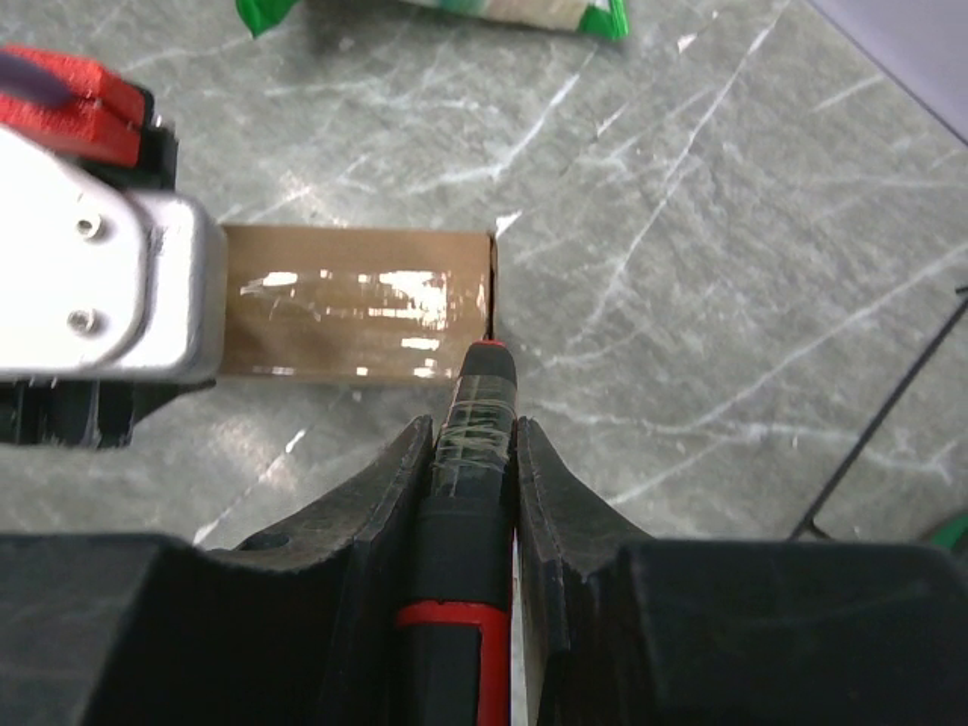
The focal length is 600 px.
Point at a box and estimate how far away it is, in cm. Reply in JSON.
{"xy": [357, 306], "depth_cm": 23.4}
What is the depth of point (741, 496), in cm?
42.1
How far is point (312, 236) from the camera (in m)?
0.236
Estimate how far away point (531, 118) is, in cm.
43.5
